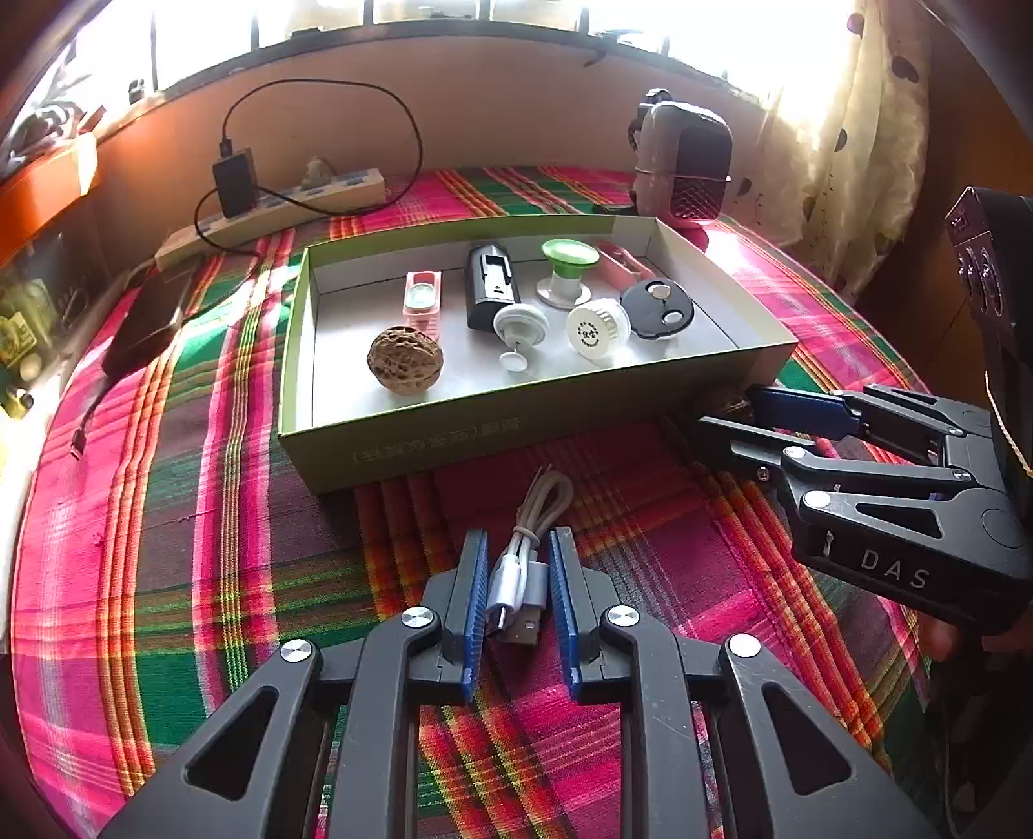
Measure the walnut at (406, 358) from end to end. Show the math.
Physical size ~ 2.6 cm
Endpoints: (388, 388), (422, 333)
Size in pixels = sqrt((422 - 388)**2 + (388 - 333)**2) = 65 px
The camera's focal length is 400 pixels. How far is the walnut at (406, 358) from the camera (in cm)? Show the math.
Distance from the camera = focal length * physical size / size in pixels = 400 * 2.6 / 65 = 16.0 cm
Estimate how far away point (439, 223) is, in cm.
20.7
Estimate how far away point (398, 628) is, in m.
0.072
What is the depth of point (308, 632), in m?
0.105
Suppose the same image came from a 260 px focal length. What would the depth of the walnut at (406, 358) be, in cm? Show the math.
Distance from the camera = focal length * physical size / size in pixels = 260 * 2.6 / 65 = 10.4 cm
